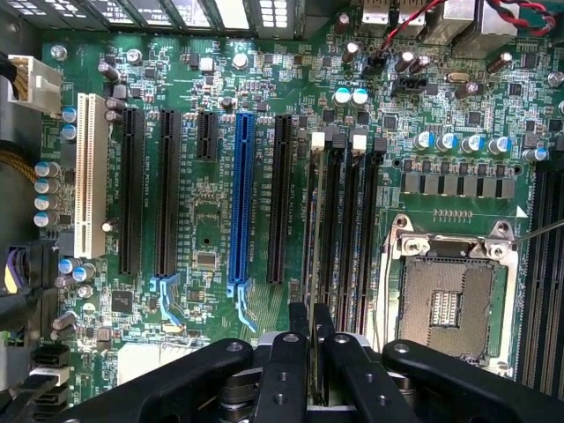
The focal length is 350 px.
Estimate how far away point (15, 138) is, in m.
0.18
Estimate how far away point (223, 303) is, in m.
0.20
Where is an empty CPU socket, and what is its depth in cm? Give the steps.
Position in the image: (445, 303)
Endpoints: (403, 302), (486, 309)
Span in the image = √((486 - 403)² + (309 - 302)²) = 83 px
Physical span ≈ 4.7 cm
Distance = focal length · physical span / span in the image = 350 · 4.7 / 83 = 19.8 cm
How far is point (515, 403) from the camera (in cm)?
7.6
